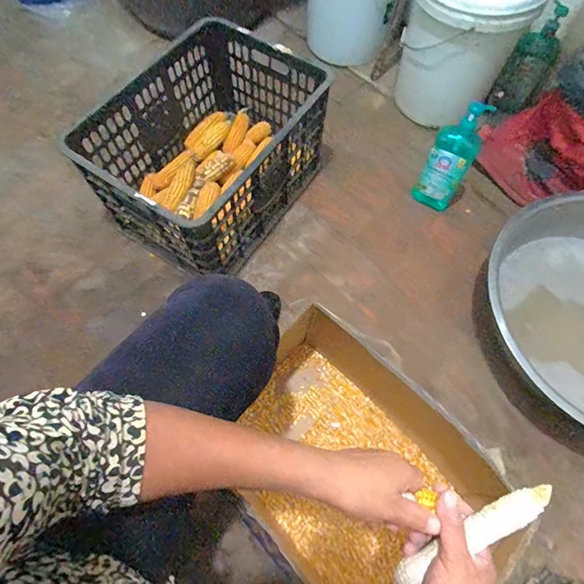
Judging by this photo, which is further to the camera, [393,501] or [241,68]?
[241,68]

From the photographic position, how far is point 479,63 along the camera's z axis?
98.0 cm

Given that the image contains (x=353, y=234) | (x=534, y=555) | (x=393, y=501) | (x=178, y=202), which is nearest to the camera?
(x=393, y=501)

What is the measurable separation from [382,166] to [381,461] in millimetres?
969

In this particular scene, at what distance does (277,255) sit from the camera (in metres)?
0.97

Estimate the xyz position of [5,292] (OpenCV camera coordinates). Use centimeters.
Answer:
(-69.0, 0.2, 93.5)

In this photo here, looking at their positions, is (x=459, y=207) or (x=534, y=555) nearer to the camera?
(x=534, y=555)

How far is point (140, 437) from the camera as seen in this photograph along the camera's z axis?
30.5 centimetres

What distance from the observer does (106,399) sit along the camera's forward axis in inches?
12.58

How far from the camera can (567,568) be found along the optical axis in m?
0.70

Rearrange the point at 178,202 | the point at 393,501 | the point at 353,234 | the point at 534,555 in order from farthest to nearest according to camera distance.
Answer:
the point at 353,234, the point at 178,202, the point at 534,555, the point at 393,501

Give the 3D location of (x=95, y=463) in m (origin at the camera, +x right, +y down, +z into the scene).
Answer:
(-0.145, 0.126, 0.286)

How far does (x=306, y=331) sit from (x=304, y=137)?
17.94 inches

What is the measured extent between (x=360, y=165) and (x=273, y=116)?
11.36 inches

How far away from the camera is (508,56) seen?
1.05 meters

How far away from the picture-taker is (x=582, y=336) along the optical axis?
0.85m

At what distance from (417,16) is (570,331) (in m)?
0.87

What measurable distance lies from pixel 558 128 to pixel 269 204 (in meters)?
0.74

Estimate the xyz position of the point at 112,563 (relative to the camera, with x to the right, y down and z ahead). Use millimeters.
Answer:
(-164, 250, 358)

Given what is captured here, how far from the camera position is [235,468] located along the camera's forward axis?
33.1cm

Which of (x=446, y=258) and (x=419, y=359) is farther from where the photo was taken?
(x=446, y=258)

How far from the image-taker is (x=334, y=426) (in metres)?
0.77
